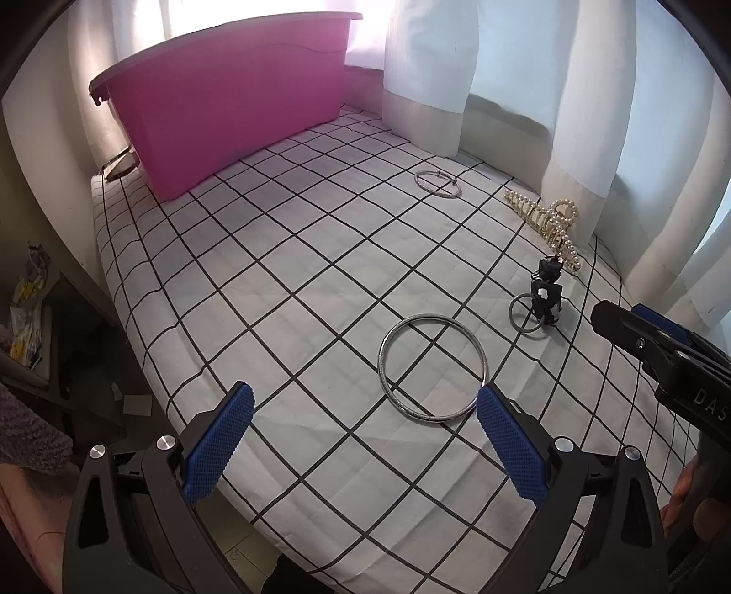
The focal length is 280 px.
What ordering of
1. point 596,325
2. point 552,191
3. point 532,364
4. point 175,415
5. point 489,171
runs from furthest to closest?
1. point 489,171
2. point 552,191
3. point 532,364
4. point 175,415
5. point 596,325

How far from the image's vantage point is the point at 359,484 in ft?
0.43

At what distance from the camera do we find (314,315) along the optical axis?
0.612 feet

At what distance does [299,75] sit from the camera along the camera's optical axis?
0.845 feet

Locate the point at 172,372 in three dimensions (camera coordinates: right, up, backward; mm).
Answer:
(-133, -46, -154)

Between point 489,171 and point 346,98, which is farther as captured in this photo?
point 346,98

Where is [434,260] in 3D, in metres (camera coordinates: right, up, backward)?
(0.055, 0.036, -0.218)

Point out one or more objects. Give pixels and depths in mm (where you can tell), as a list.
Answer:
- pink bin (224, 105): 218 mm
- large silver bangle (433, 368)
- small ring (525, 313)
- small silver hoop (439, 184)
- cluttered floor (32, 311)
- checked cloth (283, 274): 204 mm

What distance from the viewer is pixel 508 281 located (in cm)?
21.1

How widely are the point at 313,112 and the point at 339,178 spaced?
16.0cm

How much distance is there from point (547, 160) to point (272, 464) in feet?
1.33

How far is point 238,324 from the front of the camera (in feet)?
0.59

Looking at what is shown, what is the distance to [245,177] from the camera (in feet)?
0.91

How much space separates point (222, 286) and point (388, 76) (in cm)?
34.3

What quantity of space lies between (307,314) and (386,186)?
0.543ft

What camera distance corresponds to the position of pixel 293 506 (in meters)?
0.12

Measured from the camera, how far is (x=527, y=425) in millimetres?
75

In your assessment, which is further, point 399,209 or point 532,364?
point 399,209
